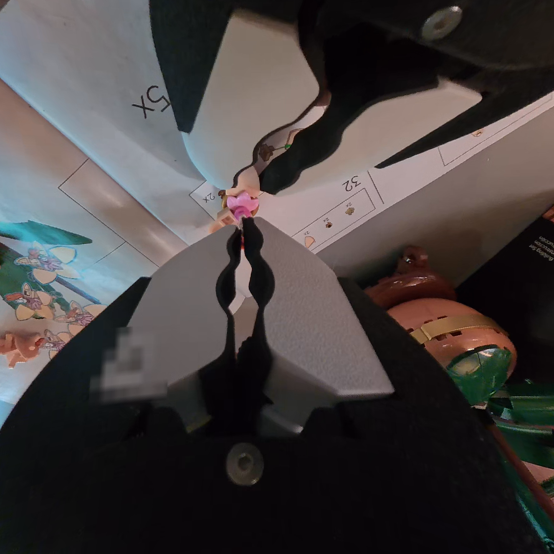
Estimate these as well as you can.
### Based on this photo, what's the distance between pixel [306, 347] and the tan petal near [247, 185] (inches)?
3.7 in.

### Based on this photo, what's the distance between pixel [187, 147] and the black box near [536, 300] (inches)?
8.9 in.

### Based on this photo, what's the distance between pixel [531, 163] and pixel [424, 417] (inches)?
7.6 in.

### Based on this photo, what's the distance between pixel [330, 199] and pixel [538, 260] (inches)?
5.7 in.

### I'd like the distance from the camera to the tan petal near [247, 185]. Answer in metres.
0.145 m.

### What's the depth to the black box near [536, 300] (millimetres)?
209 mm.

